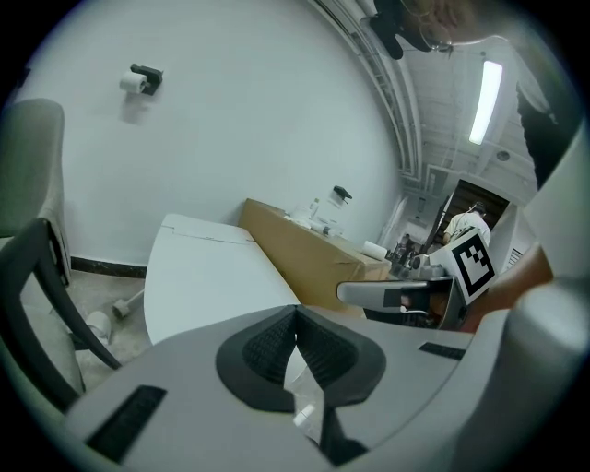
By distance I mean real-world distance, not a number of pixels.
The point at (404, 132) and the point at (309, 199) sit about eighty-six inches from each other.
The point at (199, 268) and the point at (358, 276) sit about sixteen inches from each other.
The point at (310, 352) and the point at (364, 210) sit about ninety-three inches from each other.
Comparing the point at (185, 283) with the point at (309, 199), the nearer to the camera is the point at (185, 283).
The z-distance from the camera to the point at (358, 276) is thirteen inches.
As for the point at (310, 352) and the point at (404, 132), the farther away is the point at (404, 132).
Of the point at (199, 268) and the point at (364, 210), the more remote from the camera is the point at (364, 210).
